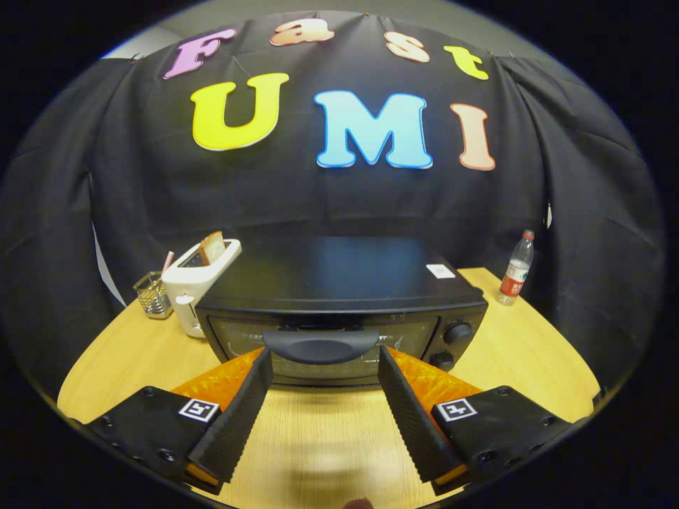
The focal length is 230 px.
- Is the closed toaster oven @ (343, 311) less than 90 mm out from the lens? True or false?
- False
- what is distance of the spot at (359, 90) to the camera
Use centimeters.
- 57.4 cm
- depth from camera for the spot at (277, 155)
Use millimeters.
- 635 mm
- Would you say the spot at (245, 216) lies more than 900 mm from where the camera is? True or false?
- False
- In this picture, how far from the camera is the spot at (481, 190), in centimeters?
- 71.2 cm
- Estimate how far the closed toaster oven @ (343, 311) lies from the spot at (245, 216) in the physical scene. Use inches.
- 23.8 in
